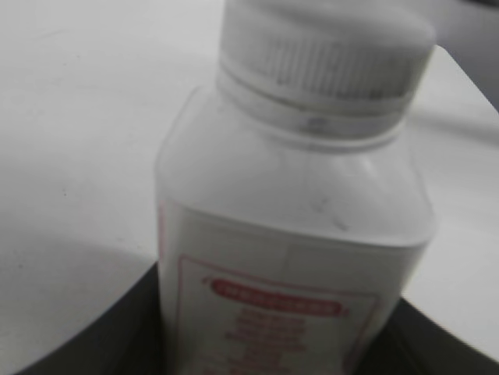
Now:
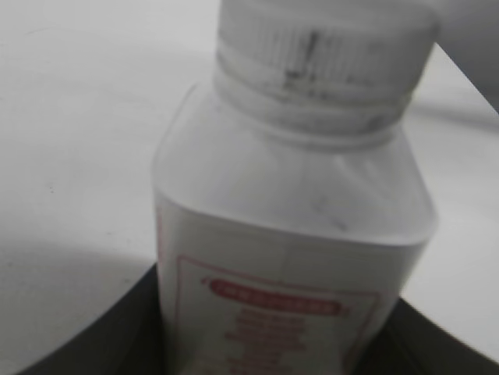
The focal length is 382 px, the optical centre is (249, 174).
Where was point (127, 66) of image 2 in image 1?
[146, 77]
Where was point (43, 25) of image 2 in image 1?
[65, 34]
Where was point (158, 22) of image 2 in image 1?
[177, 33]
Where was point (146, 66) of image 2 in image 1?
[164, 77]
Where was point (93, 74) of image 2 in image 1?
[112, 84]
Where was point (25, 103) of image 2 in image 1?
[45, 111]
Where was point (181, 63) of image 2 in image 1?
[198, 75]
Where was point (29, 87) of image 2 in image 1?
[50, 95]
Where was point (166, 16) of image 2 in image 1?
[185, 28]
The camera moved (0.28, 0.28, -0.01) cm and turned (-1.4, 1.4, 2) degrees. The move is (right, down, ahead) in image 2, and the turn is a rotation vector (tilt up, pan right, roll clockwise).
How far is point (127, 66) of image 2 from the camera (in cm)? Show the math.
Match in image 1: (146, 77)
Lens distortion: small
Without the rotation = (146, 77) rotated by (1.4, -1.4, -2) degrees = (132, 70)
Parallax in x = 132 - 127 = 5 px, too small to triangulate
Depth: about 29.6 cm
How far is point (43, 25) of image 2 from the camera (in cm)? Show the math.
Match in image 1: (65, 34)
Lens distortion: small
Without the rotation = (65, 34) rotated by (1.4, -1.4, -2) degrees = (47, 28)
Parallax in x = 47 - 43 = 4 px, too small to triangulate
Depth: about 32.3 cm
